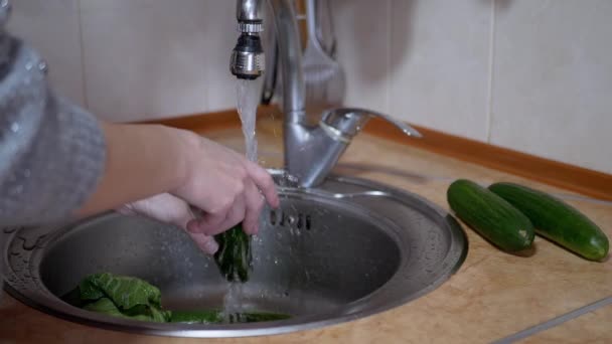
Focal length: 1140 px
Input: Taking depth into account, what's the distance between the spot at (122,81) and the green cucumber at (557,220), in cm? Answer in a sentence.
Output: Between the spot at (122,81) and the green cucumber at (557,220), the distance is 72 centimetres.
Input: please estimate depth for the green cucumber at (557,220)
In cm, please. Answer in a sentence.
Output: The camera is separated from the green cucumber at (557,220) by 126 centimetres.
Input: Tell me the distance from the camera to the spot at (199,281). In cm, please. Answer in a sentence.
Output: Along the camera's viewing axis, the spot at (199,281) is 154 centimetres out.
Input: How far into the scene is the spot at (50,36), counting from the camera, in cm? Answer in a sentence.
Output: From the viewpoint of this photo, the spot at (50,36) is 160 centimetres away.
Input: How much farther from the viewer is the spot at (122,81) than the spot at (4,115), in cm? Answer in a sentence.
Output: Along the optical axis, the spot at (122,81) lies beyond the spot at (4,115) by 83 centimetres.
